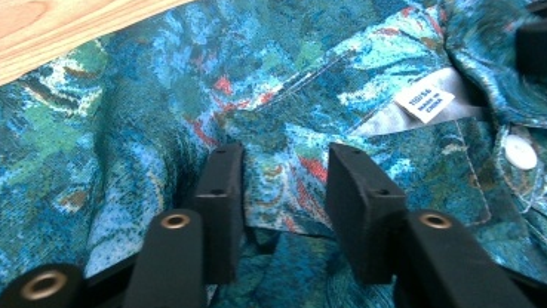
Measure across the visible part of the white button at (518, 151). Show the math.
Physical size ≈ 1.2 cm
Opposite edges: (506, 139), (533, 166)
Size in the image = √((533 − 506)² + (166 − 139)²) = 38 px
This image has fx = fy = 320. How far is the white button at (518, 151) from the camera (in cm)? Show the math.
Distance = focal length × physical size ÷ size in the image = 320 × 1.2 ÷ 38 = 10.1 cm
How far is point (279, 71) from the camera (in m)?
0.117
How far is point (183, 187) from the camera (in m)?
0.089
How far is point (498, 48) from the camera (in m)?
0.127
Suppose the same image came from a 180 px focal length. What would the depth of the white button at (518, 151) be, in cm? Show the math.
Distance = focal length × physical size ÷ size in the image = 180 × 1.2 ÷ 38 = 5.7 cm
